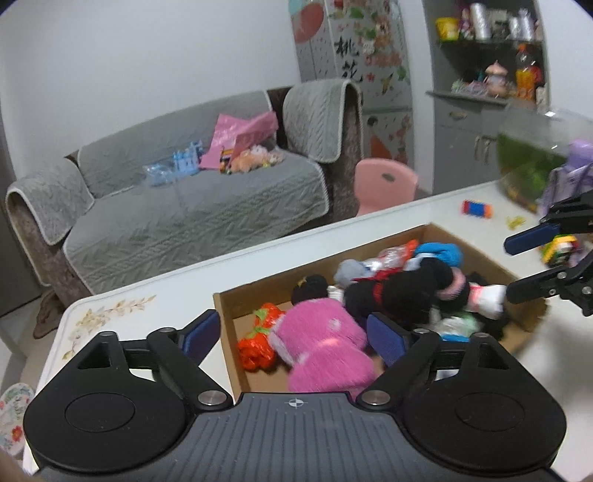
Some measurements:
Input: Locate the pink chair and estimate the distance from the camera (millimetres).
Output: (385,181), 840mm
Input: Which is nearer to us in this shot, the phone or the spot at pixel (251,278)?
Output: I can't see the phone here.
